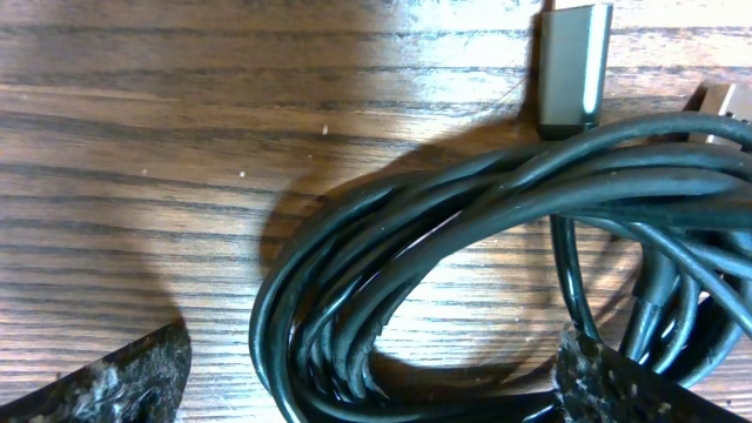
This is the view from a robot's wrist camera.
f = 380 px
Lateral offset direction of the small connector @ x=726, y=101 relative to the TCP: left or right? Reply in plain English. To line up with the small connector @ x=726, y=101, the gripper must shift right.
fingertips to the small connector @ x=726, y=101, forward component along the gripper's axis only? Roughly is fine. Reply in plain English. To be level with the small connector @ x=726, y=101, the gripper must still advance 1 cm.
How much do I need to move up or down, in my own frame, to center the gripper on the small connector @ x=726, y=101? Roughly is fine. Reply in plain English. Viewed through the wrist-mounted camera, the small connector @ x=726, y=101 is displaced vertically from the gripper's boresight by 6 cm up.
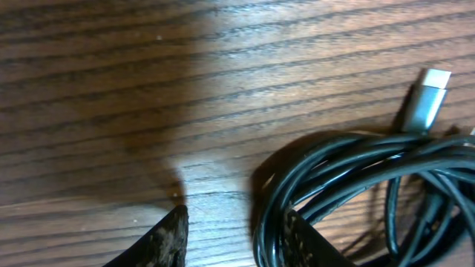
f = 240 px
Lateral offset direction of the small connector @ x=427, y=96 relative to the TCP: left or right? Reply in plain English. To line up with the small connector @ x=427, y=96, the gripper must shift right.
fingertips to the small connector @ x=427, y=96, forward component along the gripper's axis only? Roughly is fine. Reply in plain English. To be level with the small connector @ x=427, y=96, the gripper must still advance 3 cm.
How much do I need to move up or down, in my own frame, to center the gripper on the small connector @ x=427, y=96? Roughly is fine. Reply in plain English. Viewed through the wrist-mounted camera, the small connector @ x=427, y=96 is displaced vertically from the gripper's boresight by 4 cm up.
